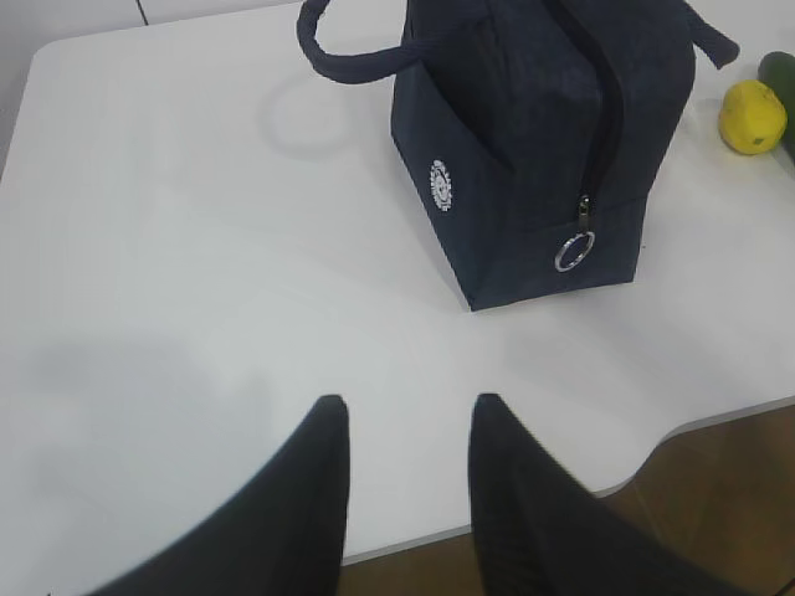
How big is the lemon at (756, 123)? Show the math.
True span ≈ 5.7 cm
Endpoints: (726, 94), (776, 143)
Span in the image = √((776 − 726)² + (143 − 94)²) = 70 px
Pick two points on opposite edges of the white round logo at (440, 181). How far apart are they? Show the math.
True span ≈ 3.4 cm
Endpoints: (440, 160), (440, 209)
Span in the image = 209 − 160 = 49 px
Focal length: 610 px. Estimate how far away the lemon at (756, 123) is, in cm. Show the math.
Distance from the camera = focal length × true span ÷ span in the image = 610 × 5.7 ÷ 70 = 49.7 cm
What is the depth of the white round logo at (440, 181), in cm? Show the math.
Distance from the camera = focal length × true span ÷ span in the image = 610 × 3.4 ÷ 49 = 42.3 cm
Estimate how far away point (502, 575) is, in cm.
8.8
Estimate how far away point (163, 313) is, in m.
0.425
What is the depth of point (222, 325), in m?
0.417
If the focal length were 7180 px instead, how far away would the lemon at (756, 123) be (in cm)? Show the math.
Distance from the camera = focal length × true span ÷ span in the image = 7180 × 5.7 ÷ 70 = 584.7 cm
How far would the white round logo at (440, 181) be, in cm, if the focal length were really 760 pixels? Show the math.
Distance from the camera = focal length × true span ÷ span in the image = 760 × 3.4 ÷ 49 = 52.7 cm
